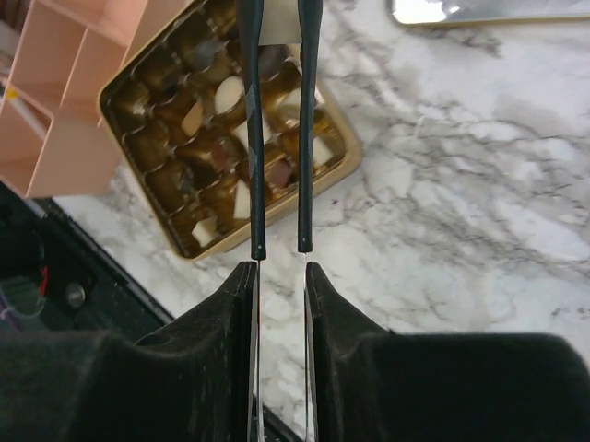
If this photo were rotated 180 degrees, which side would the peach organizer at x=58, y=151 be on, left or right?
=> right
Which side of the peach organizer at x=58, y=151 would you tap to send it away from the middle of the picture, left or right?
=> right
